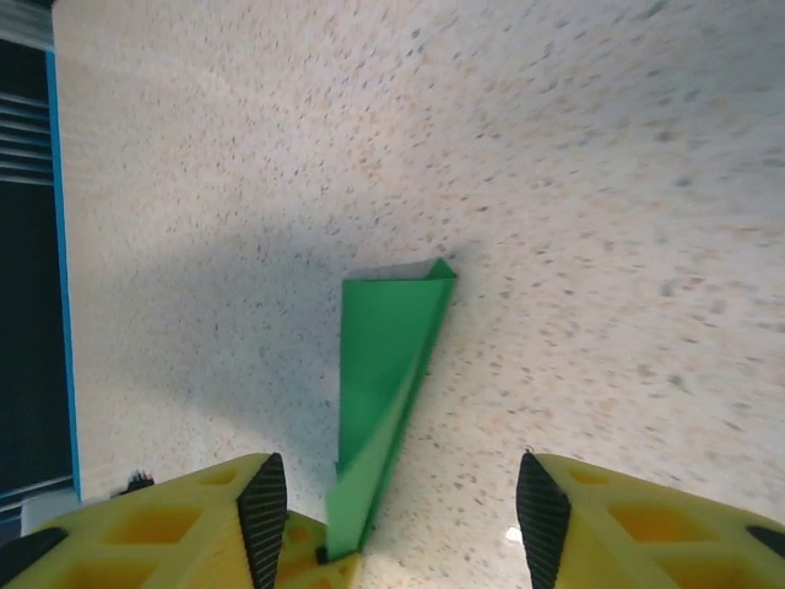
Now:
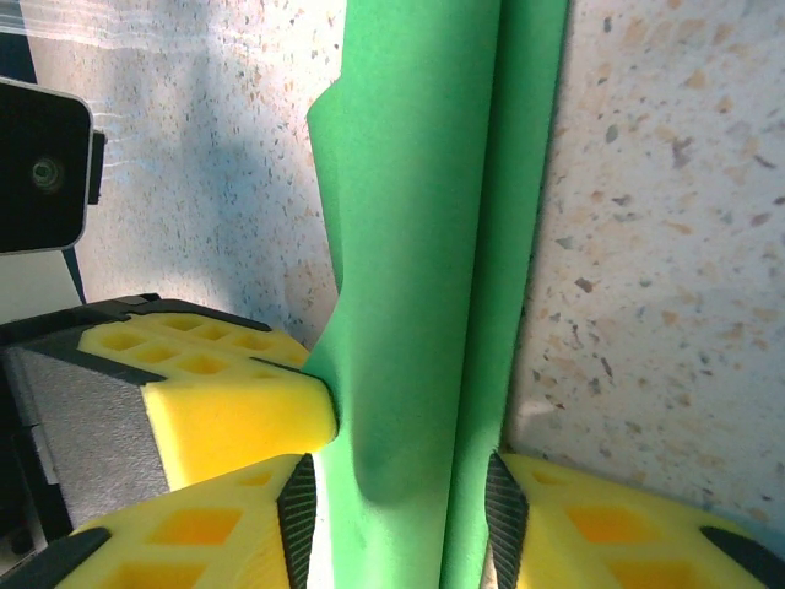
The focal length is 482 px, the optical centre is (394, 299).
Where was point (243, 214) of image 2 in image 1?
[343, 242]
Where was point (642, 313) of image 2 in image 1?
[590, 303]
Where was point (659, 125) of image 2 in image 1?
[601, 235]
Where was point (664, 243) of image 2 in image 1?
[600, 277]
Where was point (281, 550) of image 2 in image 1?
on the gripper
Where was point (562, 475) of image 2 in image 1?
on the gripper
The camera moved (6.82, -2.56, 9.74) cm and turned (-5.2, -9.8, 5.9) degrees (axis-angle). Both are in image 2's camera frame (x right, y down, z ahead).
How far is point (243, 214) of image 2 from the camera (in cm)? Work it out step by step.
Same point in image 1: (343, 242)
Lens distortion: small
Without the rotation = (343, 242) rotated by (5.2, 9.8, -5.9) degrees = (418, 199)
Parallax in x = 418 - 243 = 175 px
Pixels from centre = 418 - 394 = 24 px
Depth = (focal length · move right - pixels from centre · move ahead) / parallax = (482 · 6.82 - 24 · 9.74) / 175 = (3287.24 - 233.76) / 175 = 3053.48 / 175 = 17.4 cm
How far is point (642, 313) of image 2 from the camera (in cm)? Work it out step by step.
Same point in image 1: (590, 303)
Lens distortion: small
Without the rotation = (590, 303) rotated by (5.2, 9.8, -5.9) degrees = (693, 231)
Parallax in y = 231 - 313 = -82 px
Pixels from centre = 231 - 299 = -68 px
Depth = (focal length · move down - pixels from centre · move ahead) / parallax = (482 · (-2.56) - (-68) · 9.74) / (-82) = (-1233.92 - (-662.32)) / (-82) = -571.6 / (-82) = 7.0 cm
